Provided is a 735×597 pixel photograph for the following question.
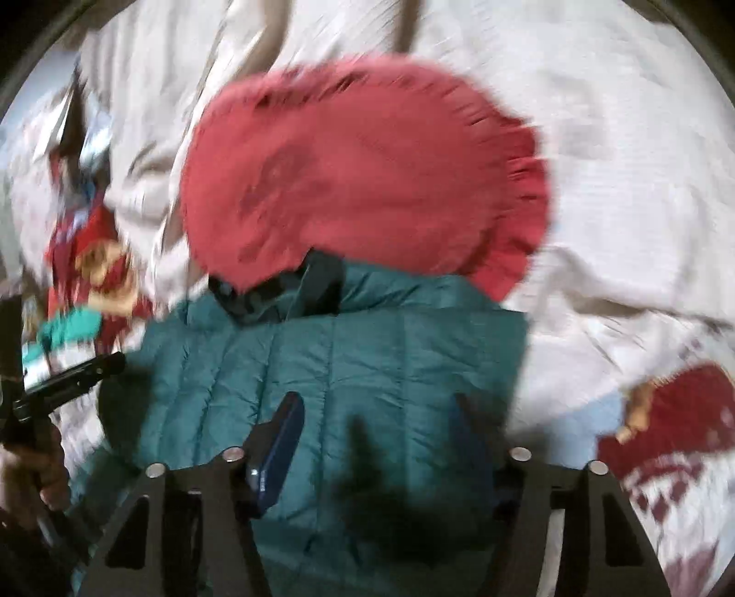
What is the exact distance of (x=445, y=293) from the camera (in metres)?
0.232

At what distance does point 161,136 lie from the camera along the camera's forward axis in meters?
0.433

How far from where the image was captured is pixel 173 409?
216mm

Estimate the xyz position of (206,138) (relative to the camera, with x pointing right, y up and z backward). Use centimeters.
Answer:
(-18.3, 20.9, -22.6)

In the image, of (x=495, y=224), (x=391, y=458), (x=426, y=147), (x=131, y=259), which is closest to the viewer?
(x=391, y=458)

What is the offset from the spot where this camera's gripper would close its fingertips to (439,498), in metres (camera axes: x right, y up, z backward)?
(0.040, -0.068, -0.015)

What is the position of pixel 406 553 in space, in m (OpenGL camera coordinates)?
(0.021, -0.135, -0.126)

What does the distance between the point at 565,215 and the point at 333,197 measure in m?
0.235

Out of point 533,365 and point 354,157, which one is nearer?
point 354,157

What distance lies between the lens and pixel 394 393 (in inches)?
7.57

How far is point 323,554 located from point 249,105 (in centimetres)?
37.6

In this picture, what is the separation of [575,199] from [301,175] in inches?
11.17

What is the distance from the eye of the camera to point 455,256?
240 millimetres

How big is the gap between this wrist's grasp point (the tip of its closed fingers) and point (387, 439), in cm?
5.8

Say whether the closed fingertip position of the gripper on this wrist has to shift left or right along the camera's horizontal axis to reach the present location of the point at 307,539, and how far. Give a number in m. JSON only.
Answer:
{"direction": "left", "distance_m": 0.041}

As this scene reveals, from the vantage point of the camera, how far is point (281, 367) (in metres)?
0.217

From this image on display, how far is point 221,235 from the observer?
0.265 m

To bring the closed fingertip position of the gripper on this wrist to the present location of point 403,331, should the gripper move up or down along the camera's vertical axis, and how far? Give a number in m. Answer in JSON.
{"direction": "up", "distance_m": 0.031}

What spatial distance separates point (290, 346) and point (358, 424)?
0.092 metres

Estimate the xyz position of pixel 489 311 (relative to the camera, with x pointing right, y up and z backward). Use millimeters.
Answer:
(102, 12, -228)

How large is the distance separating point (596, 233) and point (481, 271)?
13.7cm

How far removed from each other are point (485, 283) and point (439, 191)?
10.4 cm

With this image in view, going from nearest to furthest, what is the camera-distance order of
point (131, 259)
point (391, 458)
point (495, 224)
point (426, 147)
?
1. point (391, 458)
2. point (426, 147)
3. point (495, 224)
4. point (131, 259)

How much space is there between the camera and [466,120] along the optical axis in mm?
177

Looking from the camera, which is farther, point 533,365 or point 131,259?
point 131,259

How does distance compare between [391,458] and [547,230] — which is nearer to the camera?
[391,458]

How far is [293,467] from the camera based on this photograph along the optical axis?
0.549ft
